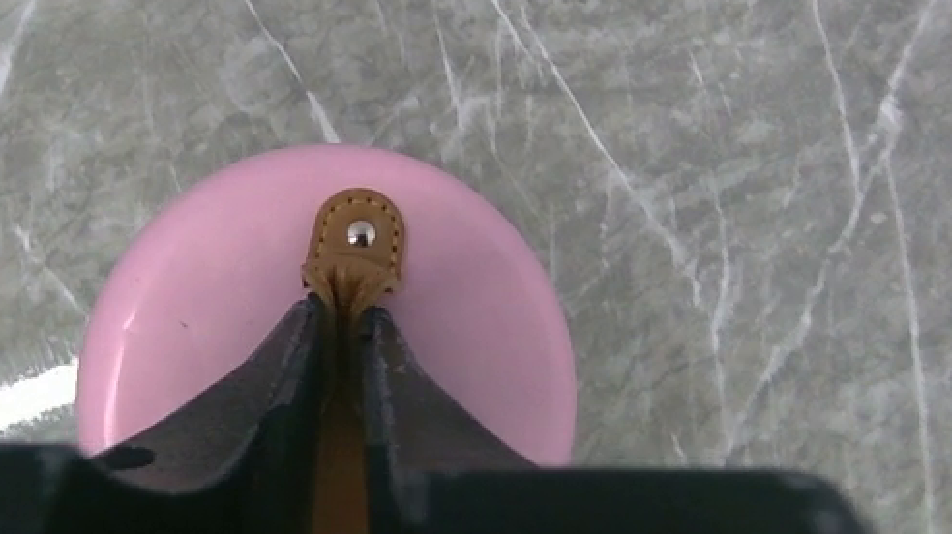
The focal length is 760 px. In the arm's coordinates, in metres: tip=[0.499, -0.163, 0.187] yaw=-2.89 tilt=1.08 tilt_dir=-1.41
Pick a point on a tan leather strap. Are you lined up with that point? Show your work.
Tan leather strap: at (353, 266)
Where the gripper would land, going straight down: (344, 321)
Error right in the image ≈ 0.002 m
Error up in the image ≈ 0.010 m
Image right, in the arm's axes = (cos(yaw), sin(yaw)) = (cos(-2.89), sin(-2.89)) = (-0.969, -0.249)
Image up, in the arm's axes = (-sin(yaw), cos(yaw)) = (0.249, -0.969)
Move = error right * image right + error up * image up = 0.002 * (-0.969, -0.249) + 0.010 * (0.249, -0.969) = (0.001, -0.010) m
Goal = tip + move = (0.499, -0.163) + (0.001, -0.010) = (0.500, -0.173) m
Length of the move = sqrt(0.001^2 + (-0.010)^2) = 0.010 m
Lined up (within 0.02 m)? 0.010 < 0.02, so yes
